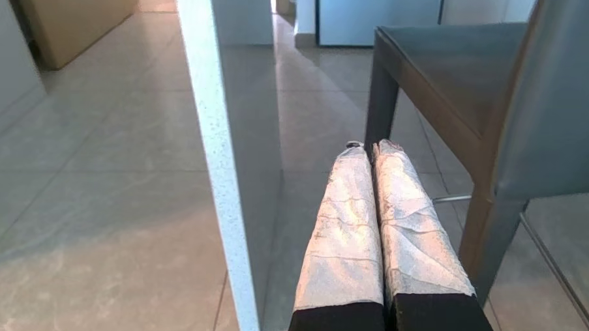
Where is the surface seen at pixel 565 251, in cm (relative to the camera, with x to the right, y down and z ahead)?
(68.8, 21.9, 99.1)

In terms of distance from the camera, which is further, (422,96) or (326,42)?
(326,42)

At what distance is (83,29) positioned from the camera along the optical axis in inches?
87.94

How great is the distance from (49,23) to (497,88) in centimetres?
206.0

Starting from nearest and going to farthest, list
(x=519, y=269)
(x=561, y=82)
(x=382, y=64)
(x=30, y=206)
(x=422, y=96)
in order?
(x=561, y=82), (x=422, y=96), (x=382, y=64), (x=519, y=269), (x=30, y=206)

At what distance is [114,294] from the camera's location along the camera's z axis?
954 mm

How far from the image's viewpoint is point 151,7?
2932 mm

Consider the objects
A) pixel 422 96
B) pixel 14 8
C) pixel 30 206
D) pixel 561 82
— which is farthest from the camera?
pixel 14 8

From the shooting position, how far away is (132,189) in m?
1.27

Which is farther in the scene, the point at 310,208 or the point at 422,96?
the point at 310,208

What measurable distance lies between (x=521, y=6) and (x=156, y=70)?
6.098 ft

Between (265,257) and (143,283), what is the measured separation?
0.29 meters

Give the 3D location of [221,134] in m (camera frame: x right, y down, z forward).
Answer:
(-0.097, -0.041, 0.585)

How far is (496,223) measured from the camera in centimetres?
40.0

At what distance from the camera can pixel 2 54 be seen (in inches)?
61.86

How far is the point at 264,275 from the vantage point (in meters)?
0.91

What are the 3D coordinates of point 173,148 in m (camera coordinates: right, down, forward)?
(-0.400, -0.054, 1.457)

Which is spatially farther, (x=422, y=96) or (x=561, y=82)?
(x=422, y=96)

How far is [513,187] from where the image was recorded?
0.37 metres

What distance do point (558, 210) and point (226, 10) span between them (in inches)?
41.63

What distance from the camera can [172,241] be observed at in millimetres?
1086

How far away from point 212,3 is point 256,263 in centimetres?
49.1

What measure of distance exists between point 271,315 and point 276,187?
379mm
